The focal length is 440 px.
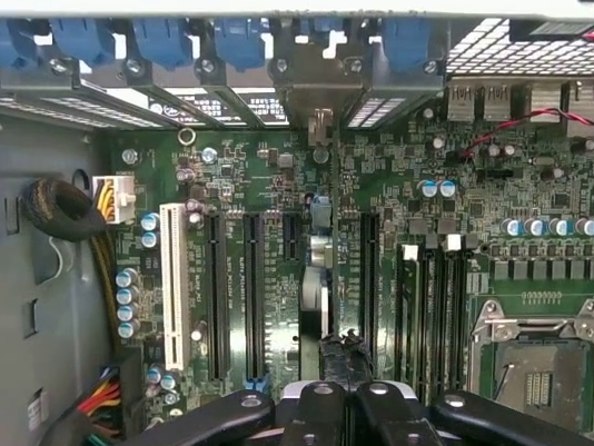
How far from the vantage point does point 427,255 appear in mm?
226

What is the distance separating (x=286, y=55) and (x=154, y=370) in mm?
187

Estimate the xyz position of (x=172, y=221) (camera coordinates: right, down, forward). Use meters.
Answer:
(-0.061, -0.001, 0.221)

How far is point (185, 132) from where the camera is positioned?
0.229m

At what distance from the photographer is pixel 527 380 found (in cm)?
23.6

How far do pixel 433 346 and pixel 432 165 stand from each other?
0.322 ft

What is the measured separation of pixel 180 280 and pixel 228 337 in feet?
0.134

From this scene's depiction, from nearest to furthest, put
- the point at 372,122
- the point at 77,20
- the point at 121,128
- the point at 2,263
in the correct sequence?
the point at 77,20 → the point at 2,263 → the point at 372,122 → the point at 121,128

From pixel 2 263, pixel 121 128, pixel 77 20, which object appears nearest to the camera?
pixel 77 20

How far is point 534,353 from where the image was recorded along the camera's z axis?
234 millimetres

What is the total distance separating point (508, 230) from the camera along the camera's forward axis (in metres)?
0.221

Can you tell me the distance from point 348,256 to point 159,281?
0.102 meters

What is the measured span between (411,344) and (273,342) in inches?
2.95

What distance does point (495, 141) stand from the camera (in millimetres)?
223

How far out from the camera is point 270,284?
0.236m

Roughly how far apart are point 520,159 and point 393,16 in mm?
177

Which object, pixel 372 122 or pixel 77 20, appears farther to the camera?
pixel 372 122

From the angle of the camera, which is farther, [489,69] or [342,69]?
[489,69]

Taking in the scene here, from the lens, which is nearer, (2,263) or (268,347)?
(2,263)

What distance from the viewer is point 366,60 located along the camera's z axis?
11.7cm

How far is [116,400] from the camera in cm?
21.9

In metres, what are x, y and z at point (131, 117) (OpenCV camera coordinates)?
(-0.069, -0.044, 0.185)

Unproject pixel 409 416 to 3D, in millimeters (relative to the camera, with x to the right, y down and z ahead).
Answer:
(24, 41, 93)
